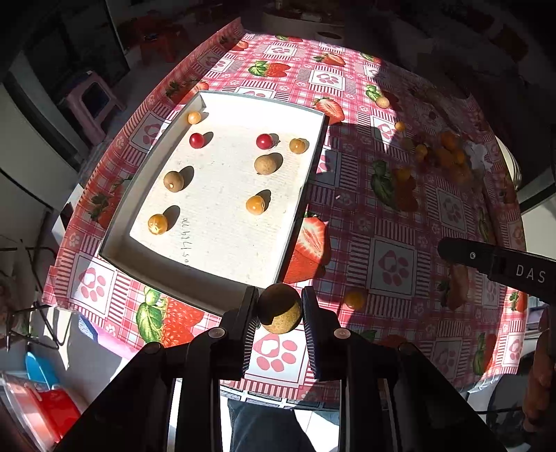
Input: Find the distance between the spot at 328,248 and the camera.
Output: Approximately 24.6 cm.
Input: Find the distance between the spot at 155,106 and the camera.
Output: Approximately 26.8 cm.
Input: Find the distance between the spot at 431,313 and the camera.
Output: Approximately 22.7 cm.
